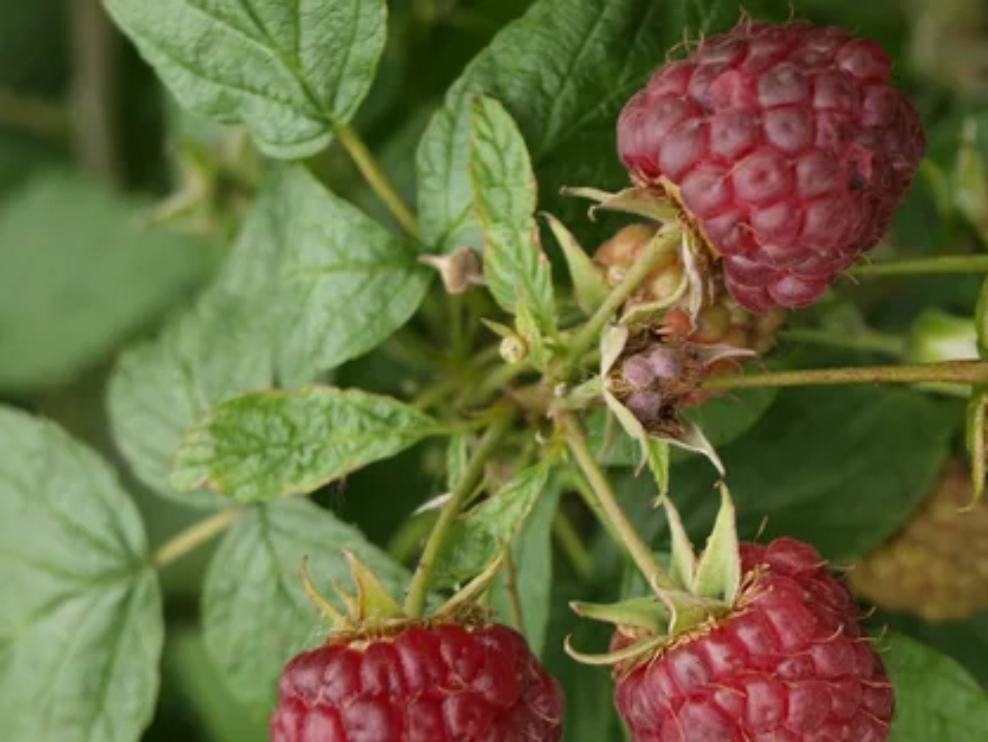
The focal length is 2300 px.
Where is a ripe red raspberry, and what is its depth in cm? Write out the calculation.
Location: (778, 152)
Edges: (645, 86), (894, 212)
Size in pixels = sqrt((894 - 645)^2 + (212 - 86)^2) = 279 px
True size: about 1.7 cm
Depth = focal length * true size / size in pixels = 2300 * 1.7 / 279 = 14.0 cm
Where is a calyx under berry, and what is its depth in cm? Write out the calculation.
Location: (683, 593)
Edges: (586, 662), (735, 536)
Size in pixels = sqrt((735 - 586)^2 + (662 - 536)^2) = 195 px
True size: about 1.2 cm
Depth = focal length * true size / size in pixels = 2300 * 1.2 / 195 = 14.2 cm
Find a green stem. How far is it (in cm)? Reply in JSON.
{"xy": [858, 375], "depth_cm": 14.6}
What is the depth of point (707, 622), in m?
0.14
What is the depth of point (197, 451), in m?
0.16
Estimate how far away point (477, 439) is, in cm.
16.1
